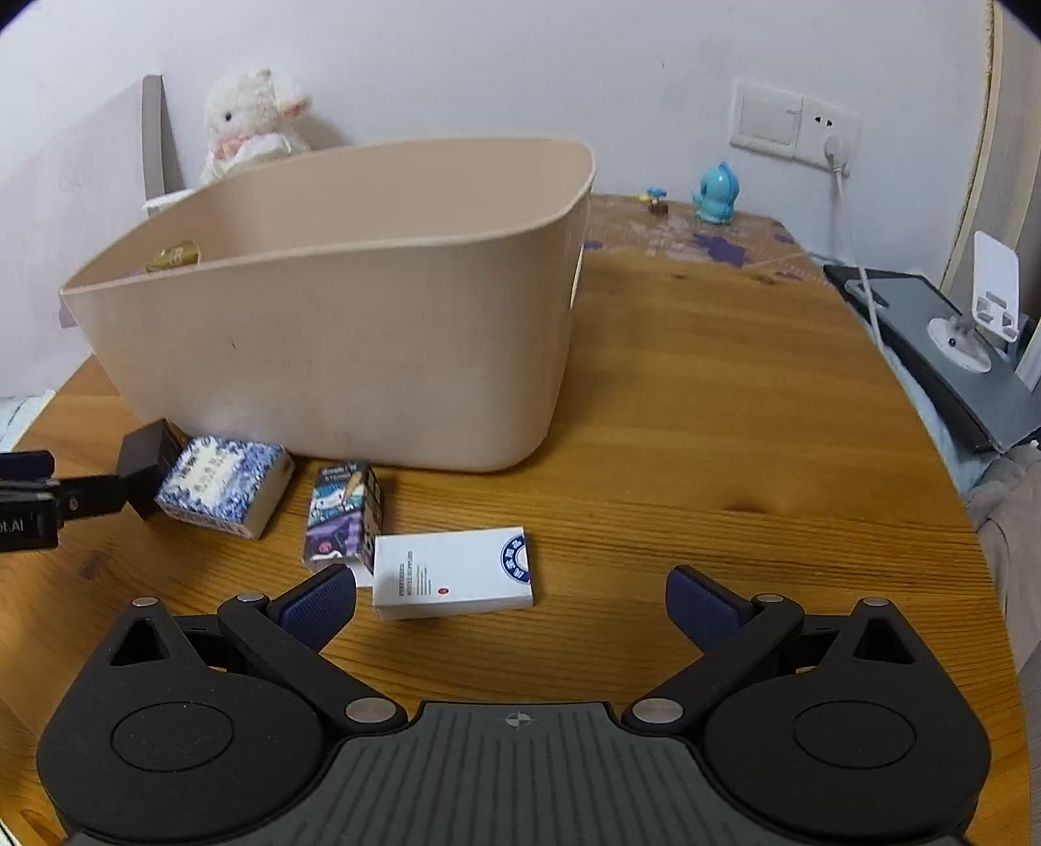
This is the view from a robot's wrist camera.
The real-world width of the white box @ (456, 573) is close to 3 cm.
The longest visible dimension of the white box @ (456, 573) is 6 cm.
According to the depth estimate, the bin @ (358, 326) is 15 cm from the camera.
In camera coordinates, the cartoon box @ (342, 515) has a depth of 18 cm.
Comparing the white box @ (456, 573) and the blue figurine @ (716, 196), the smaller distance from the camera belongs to the white box.
